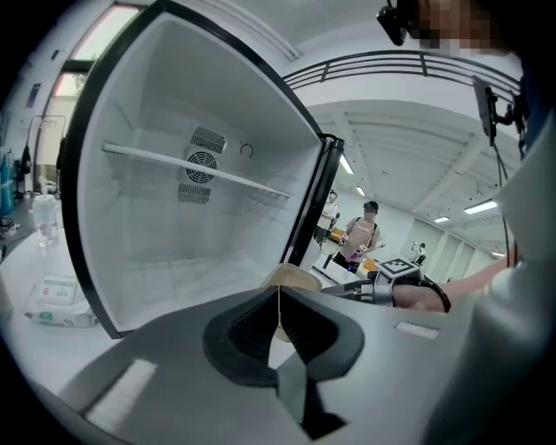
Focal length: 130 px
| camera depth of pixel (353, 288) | 206 millimetres |
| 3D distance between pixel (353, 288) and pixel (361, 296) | 23 millimetres |
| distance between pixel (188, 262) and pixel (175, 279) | 76 millimetres |
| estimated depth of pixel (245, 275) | 357 millimetres |
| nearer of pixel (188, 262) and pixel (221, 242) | pixel (188, 262) |
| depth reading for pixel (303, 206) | 326 millimetres |
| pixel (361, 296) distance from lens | 187 millimetres |
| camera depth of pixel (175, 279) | 237 millimetres |
